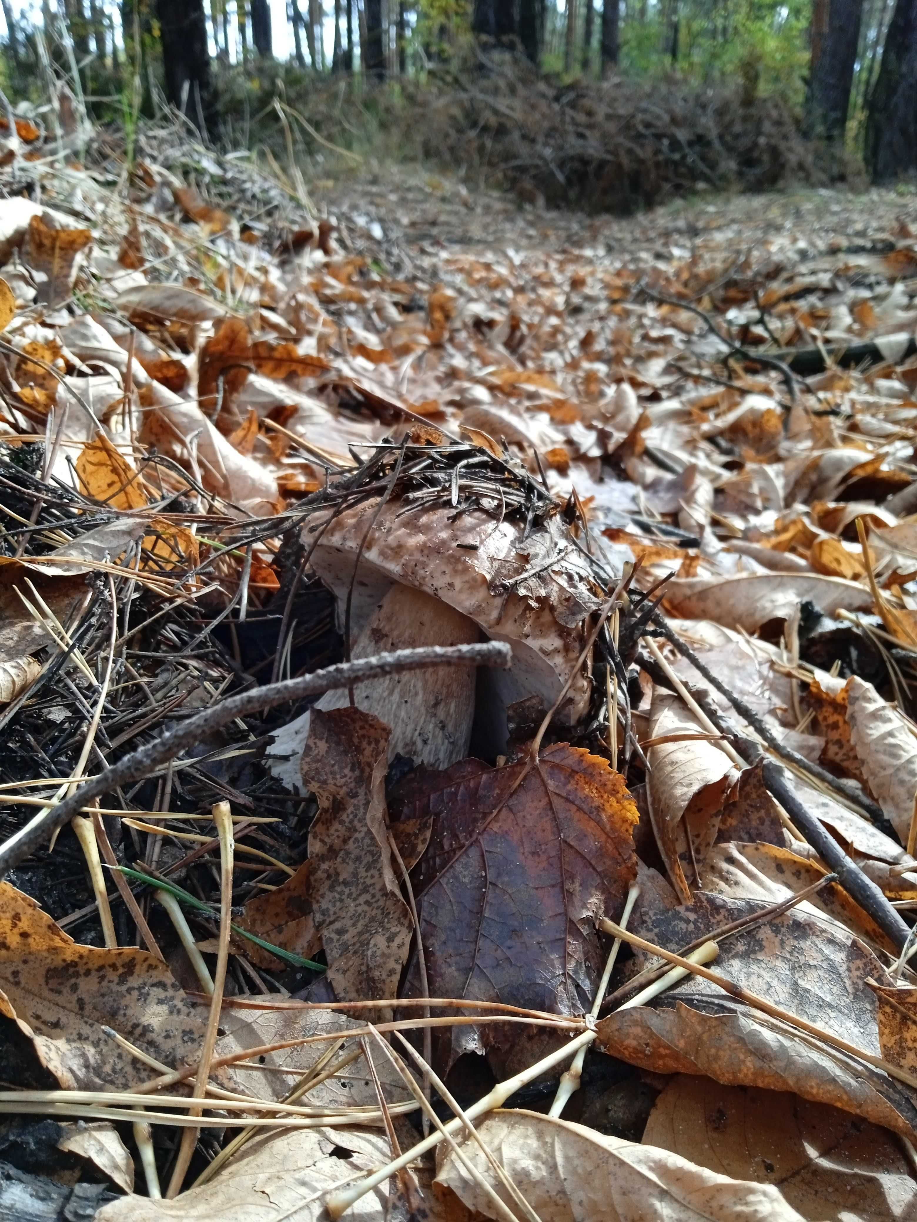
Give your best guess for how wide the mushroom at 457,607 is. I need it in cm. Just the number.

8.6

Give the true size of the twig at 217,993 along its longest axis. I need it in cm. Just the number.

8.3

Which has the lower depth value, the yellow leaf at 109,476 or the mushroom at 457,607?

mushroom

